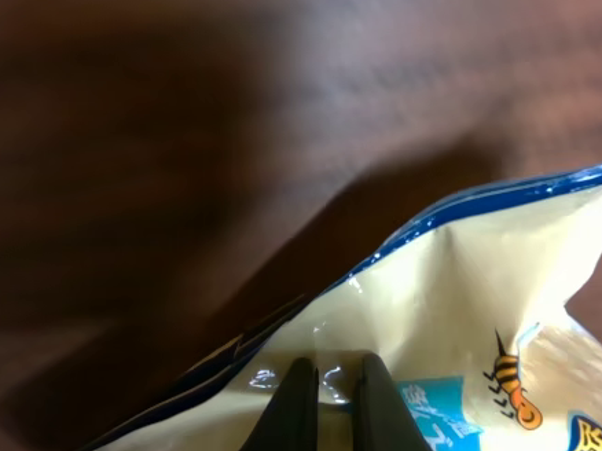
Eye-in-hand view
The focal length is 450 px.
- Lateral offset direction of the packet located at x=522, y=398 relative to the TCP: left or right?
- Right.
